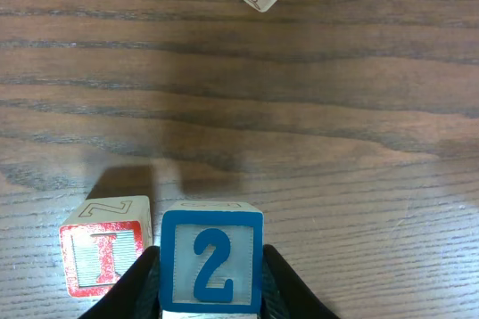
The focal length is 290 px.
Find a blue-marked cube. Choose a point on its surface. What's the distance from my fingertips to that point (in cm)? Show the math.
Where the fingertips would meet: at (204, 261), depth ≈ 9.5 cm
Blue-marked cube: at (211, 230), depth ≈ 8.2 cm
Ahead = object depth - fingertip depth = 8.2 - 9.5 = -1.3 cm
Right of the fingertips ≈ 0.2 cm
Down from the fingertips ≈ -1.4 cm
Distance = sqrt(ahead^2 + right^2 + down^2) = sqrt((-1.3)^2 + 0.2^2 + (-1.4)^2) = 1.9 cm
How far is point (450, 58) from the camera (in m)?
0.14
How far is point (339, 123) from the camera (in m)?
0.14
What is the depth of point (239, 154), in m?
0.14
